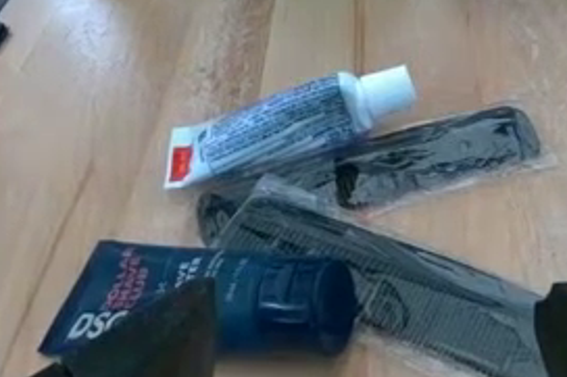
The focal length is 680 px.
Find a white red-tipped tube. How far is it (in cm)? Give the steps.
Location: (282, 123)
Endpoints: (168, 167), (413, 85)
Size in the image = sqrt((413 - 168)^2 + (167 - 85)^2) = 258 px
Actual size ≈ 10.0 cm
Depth = focal length * actual size / size in the image = 680 * 10.0 / 258 = 26.4 cm
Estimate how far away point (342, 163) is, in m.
0.25
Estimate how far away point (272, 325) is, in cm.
18.5
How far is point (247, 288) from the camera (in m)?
0.19
